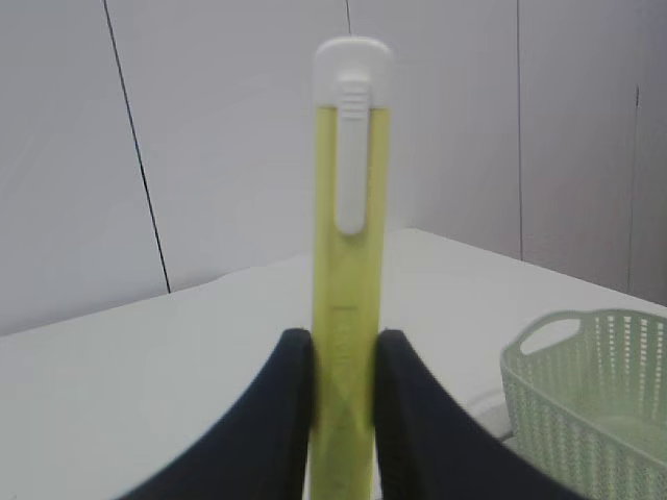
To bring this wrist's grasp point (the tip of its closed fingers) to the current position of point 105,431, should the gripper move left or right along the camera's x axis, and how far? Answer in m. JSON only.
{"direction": "left", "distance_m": 0.224}

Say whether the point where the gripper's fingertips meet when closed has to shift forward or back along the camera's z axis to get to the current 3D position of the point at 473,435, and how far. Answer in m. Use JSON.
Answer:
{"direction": "back", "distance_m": 0.044}

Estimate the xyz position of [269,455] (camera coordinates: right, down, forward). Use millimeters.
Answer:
(-9, 31, 71)

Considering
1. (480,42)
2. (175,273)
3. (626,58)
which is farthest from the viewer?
(626,58)

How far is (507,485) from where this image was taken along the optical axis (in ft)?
0.207

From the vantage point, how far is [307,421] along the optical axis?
0.330ft

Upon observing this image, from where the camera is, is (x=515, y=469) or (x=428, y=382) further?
(x=428, y=382)

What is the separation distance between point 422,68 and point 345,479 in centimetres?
98.5

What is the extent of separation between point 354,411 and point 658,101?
1.559m

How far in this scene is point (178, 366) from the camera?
0.612m

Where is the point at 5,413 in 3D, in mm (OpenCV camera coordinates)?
(-354, 194, 556)

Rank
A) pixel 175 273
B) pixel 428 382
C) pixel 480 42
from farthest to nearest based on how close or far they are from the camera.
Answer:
pixel 480 42
pixel 175 273
pixel 428 382

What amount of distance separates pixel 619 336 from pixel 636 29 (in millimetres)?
1128

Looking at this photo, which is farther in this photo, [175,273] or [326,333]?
[175,273]

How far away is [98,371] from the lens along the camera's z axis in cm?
62.4

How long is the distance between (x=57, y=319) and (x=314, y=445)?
83.1 centimetres

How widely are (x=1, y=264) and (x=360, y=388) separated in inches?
32.35

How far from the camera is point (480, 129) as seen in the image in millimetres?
1108

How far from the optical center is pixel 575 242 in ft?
4.377

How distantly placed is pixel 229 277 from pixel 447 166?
51.5 centimetres

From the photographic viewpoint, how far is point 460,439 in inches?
2.97

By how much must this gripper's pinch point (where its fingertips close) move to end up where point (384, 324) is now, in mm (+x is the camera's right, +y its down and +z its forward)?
(62, 85, 535)

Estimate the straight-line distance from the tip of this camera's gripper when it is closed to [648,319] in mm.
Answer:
386

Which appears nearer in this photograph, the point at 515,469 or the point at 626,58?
the point at 515,469

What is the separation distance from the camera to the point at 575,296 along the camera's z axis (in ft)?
2.208

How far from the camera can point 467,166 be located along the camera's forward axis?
1.115 m

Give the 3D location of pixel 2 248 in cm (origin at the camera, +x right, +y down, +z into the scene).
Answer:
(-48.6, 2.3, 75.9)
